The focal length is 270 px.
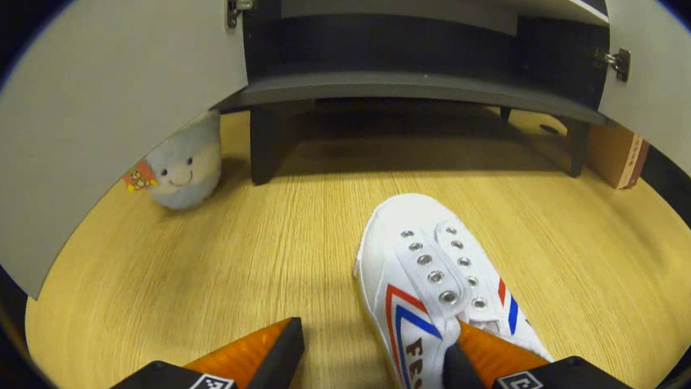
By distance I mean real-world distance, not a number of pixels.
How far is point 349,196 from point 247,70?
0.205m

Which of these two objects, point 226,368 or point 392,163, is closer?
point 226,368

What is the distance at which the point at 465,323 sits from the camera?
11.4 cm

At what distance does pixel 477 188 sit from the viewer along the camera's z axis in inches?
11.34

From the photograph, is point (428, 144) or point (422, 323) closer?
point (422, 323)

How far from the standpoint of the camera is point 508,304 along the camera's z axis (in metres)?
0.119

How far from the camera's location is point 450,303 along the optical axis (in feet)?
0.376

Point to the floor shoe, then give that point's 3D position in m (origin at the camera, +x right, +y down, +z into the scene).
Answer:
(443, 300), at (0.049, 0.061, 0.116)

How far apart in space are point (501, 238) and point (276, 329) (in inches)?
8.55

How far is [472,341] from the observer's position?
0.099 metres

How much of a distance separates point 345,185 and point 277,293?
16.4 centimetres

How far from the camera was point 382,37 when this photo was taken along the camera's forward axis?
1.325 feet

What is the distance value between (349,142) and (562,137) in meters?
0.490

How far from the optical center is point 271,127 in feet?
0.977

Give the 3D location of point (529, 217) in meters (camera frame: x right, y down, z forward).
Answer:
(0.205, 0.027, 0.240)

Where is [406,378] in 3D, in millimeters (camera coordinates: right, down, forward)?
(29, 106, 99)

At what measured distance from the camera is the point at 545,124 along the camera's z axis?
19.57 inches

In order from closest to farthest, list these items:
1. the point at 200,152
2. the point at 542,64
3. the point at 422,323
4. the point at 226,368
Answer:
the point at 226,368 < the point at 422,323 < the point at 200,152 < the point at 542,64
